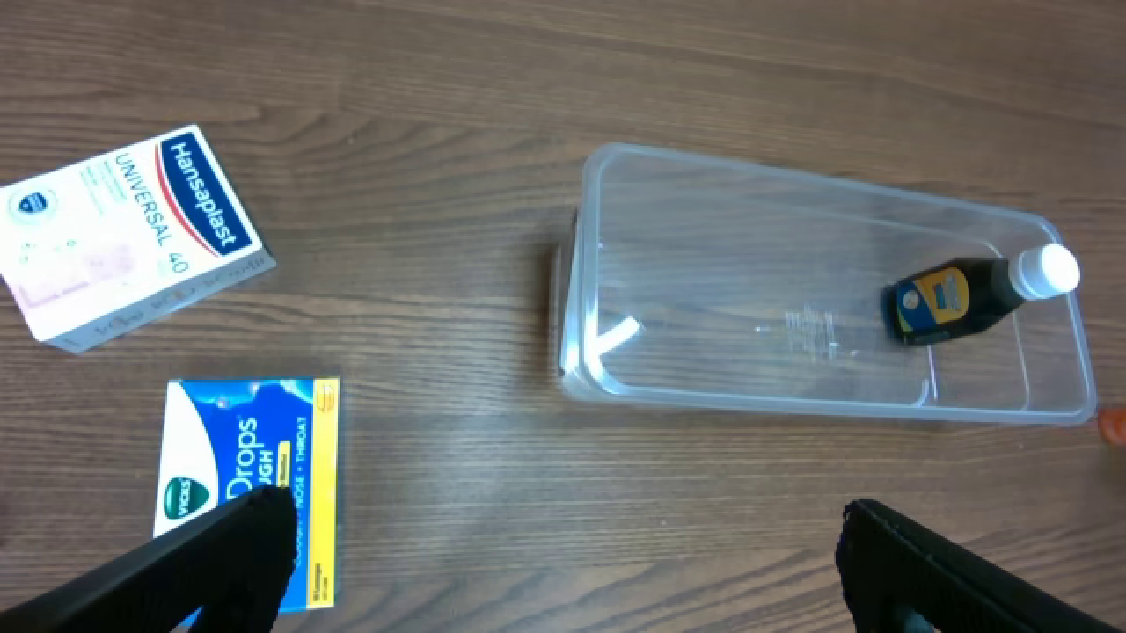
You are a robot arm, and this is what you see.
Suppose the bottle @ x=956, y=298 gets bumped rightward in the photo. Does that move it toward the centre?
No
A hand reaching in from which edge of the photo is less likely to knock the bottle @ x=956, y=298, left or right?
Left
